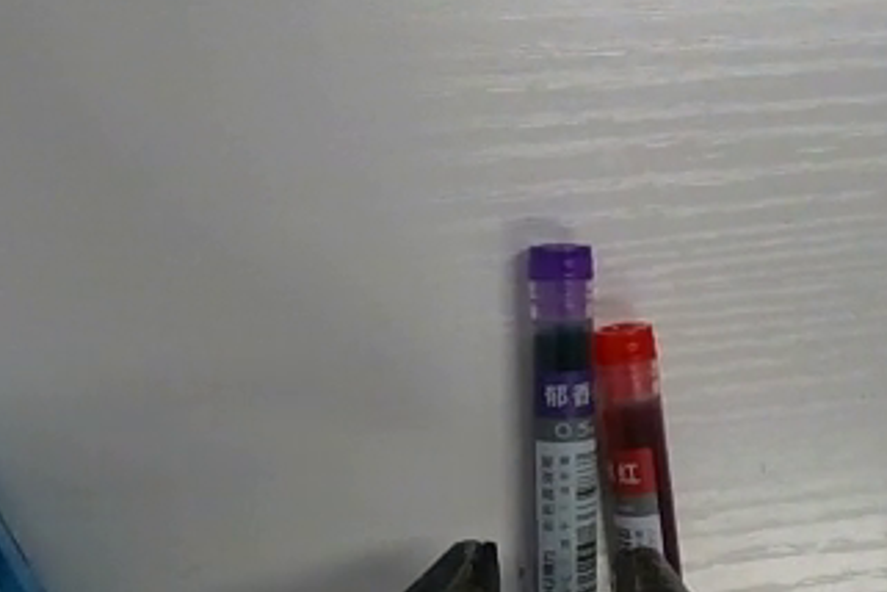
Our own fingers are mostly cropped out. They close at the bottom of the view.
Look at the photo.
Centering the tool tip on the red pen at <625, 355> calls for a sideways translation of 1 centimeter to the right.
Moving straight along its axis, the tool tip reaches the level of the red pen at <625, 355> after 3 centimeters.
